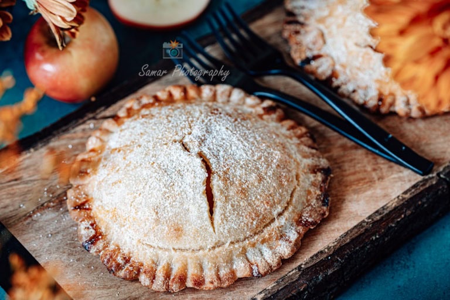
Question: Camera-to-golden pie crust at 197,188 range? Round it. Reply in plain English.
Answer: 0.40 m from the camera.

Question: What's the camera depth reading for the surface at 47,187? Round it. Reply in plain English.
Answer: 0.44 m from the camera.

Question: distance from camera to the surface at 436,145? Round it. Reply in plain English.
Answer: Close to 0.46 m.

Question: What depth does the camera see the black plastic fork at 259,90 at? Round it. Reply in plain English.
Answer: Approximately 0.47 m.

Question: The red apple at 72,59 is how far from the camera? Round it. Reply in plain English.
Answer: 0.46 m from the camera.

Question: what is distance of the surface at 396,114 to the camera
Round it. Reply in plain English.
Answer: That's 0.47 m.

Question: depth from camera for the surface at 293,116
Round it. Reply in plain English.
Answer: I'd estimate 0.47 m.

Question: What distance is there between the golden pie crust at 197,188 and the red apple at 72,59? Round it. Reply in plain English.
Answer: Looks like 0.13 m.

